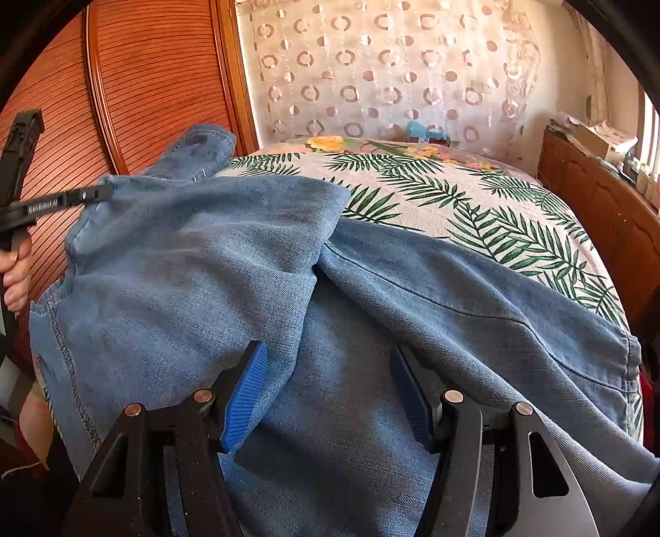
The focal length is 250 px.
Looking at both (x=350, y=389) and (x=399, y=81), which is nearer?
(x=350, y=389)

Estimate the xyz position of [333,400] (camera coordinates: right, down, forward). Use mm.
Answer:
(3, 60, 125)

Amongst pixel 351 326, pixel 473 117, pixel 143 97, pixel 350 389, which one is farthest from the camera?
pixel 473 117

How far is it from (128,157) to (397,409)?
97.2cm

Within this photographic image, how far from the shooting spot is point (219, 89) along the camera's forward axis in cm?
90.2

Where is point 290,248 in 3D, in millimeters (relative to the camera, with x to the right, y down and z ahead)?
(-26, -24, 185)

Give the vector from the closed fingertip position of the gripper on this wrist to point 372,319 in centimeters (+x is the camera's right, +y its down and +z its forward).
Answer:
(2.8, -1.3, 3.5)

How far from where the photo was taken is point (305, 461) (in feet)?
0.334

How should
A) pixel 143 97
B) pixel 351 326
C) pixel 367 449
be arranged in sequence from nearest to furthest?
pixel 367 449
pixel 351 326
pixel 143 97

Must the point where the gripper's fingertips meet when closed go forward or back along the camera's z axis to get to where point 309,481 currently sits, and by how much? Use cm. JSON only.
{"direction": "back", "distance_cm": 3.4}

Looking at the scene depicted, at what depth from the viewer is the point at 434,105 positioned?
4.591ft

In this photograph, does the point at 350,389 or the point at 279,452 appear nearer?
the point at 279,452

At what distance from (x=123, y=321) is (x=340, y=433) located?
0.495 ft

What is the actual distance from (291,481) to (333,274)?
0.132 metres

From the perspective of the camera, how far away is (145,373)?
0.115 m

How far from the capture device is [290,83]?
1548 millimetres

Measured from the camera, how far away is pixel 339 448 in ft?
0.341

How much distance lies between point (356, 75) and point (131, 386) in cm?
199.9

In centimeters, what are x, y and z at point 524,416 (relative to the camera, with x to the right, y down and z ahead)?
(6.6, 4.5, 6.1)

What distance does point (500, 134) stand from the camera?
4.318ft

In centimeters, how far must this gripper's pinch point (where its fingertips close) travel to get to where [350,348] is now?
2.4

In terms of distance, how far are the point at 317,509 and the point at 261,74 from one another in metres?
2.291

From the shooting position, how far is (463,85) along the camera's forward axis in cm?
120.3

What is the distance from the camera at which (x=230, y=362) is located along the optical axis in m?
0.127

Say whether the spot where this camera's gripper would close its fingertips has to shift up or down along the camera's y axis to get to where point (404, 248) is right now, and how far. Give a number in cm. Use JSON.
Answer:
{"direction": "up", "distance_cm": 6.4}

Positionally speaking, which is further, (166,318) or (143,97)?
(143,97)

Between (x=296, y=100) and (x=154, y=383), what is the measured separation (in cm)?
209.9
